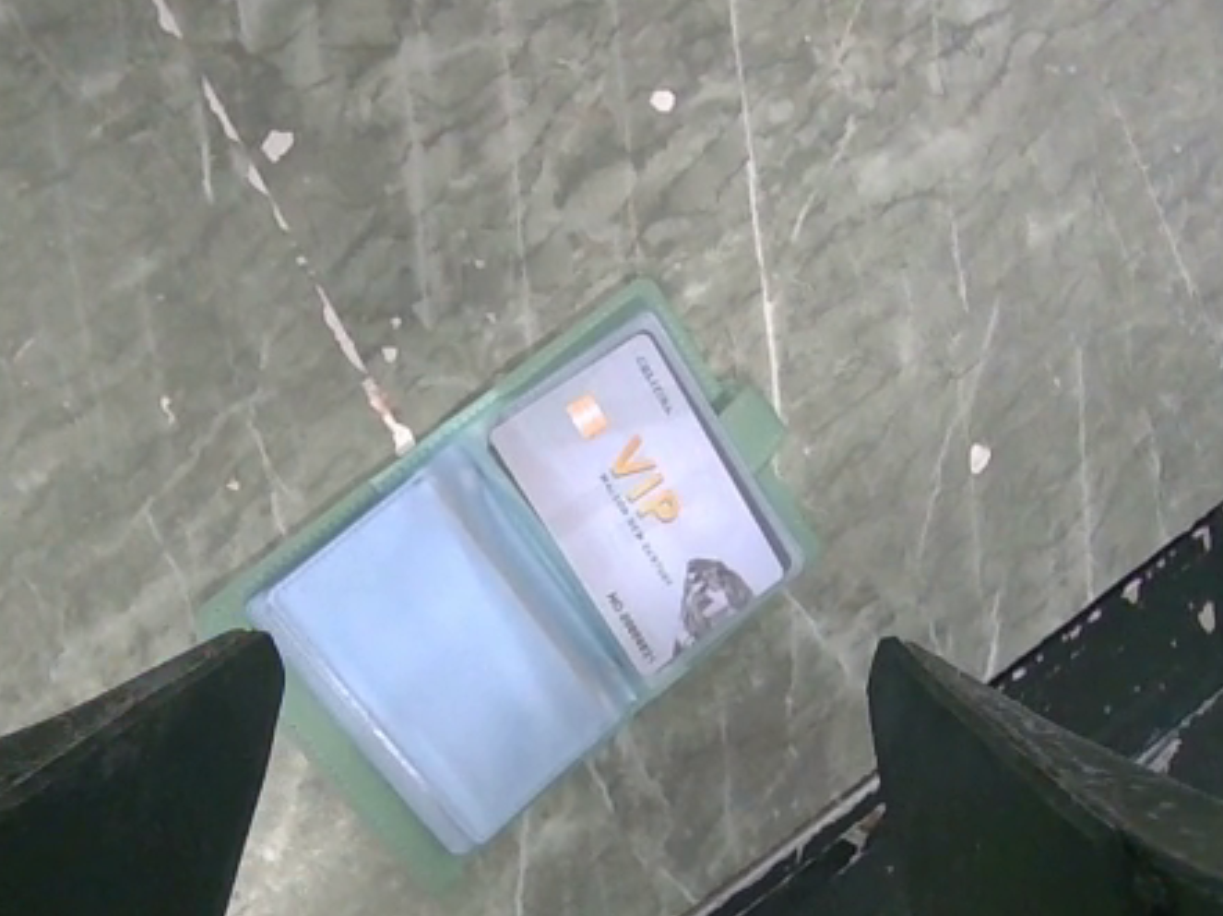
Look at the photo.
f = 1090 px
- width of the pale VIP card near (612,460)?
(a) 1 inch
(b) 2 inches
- (b)
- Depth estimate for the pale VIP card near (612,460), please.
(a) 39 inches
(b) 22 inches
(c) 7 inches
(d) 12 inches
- (d)
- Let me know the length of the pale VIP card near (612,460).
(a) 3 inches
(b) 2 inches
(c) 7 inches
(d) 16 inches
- (a)
